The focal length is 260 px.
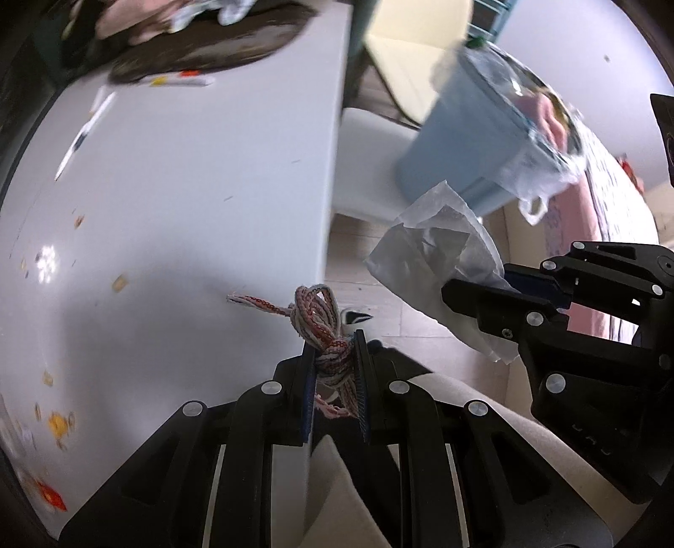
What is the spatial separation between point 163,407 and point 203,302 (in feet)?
0.39

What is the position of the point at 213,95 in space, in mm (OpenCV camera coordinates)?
(-166, -245, 266)

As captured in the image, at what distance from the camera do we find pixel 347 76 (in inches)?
25.53

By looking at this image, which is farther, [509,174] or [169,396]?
[509,174]

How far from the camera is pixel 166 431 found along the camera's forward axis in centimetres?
5.2

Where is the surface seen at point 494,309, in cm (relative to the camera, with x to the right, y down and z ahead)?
(6.5, 1.4, 9.0)

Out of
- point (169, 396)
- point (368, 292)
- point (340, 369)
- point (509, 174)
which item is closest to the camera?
point (340, 369)

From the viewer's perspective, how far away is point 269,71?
0.29 metres

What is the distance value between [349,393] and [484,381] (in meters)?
1.04

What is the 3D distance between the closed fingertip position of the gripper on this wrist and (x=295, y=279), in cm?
11.0

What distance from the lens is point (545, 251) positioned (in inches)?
29.52

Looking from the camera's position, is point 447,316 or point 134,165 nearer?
point 447,316

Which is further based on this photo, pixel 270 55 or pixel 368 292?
pixel 368 292

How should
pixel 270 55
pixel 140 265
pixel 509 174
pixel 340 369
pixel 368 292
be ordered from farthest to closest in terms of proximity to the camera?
pixel 368 292 → pixel 270 55 → pixel 509 174 → pixel 140 265 → pixel 340 369

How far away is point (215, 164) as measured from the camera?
245mm

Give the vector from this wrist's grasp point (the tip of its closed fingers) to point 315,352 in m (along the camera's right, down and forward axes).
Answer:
(-0.008, -0.001, -0.023)

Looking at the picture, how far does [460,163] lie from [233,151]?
1.001ft

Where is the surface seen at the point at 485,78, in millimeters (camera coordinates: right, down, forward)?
(176, -227, 197)

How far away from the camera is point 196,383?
0.20 meters

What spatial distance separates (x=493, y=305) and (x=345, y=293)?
0.76m

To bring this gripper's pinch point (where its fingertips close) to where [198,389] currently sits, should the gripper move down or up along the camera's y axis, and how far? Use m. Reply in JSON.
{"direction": "down", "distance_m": 0.071}

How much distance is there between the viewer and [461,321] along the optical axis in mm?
118

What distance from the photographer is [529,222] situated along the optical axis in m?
0.33

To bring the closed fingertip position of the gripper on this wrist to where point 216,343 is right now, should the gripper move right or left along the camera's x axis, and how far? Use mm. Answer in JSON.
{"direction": "left", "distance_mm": 105}

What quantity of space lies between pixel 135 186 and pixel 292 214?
0.663 ft

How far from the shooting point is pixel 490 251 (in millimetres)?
99

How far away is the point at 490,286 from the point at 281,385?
9.5cm
